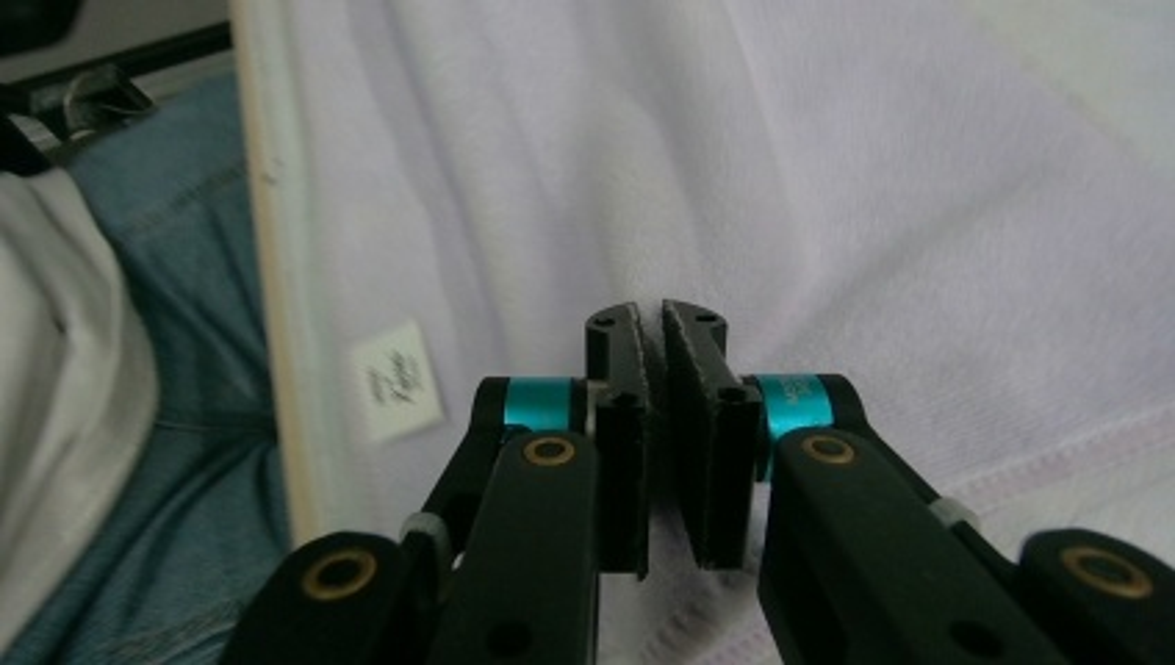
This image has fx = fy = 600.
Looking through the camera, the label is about 16cm away.
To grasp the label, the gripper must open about 2cm.
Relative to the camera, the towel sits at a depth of 17cm.
